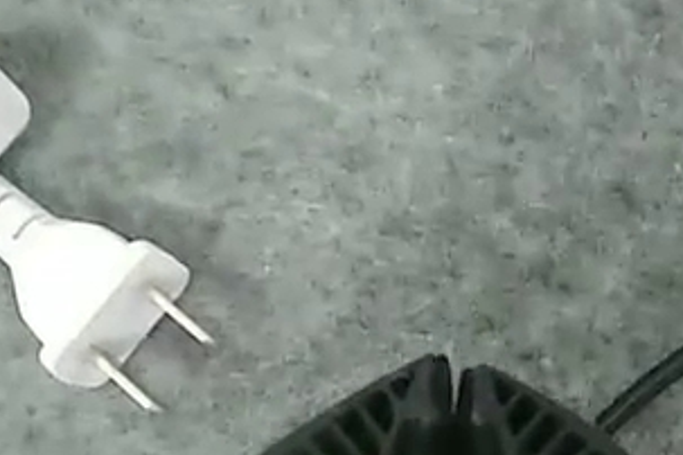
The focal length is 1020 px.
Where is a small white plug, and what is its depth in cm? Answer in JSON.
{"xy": [91, 289], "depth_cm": 15.7}
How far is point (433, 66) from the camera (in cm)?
18.0
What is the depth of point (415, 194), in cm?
17.6
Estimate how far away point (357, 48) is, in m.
0.180
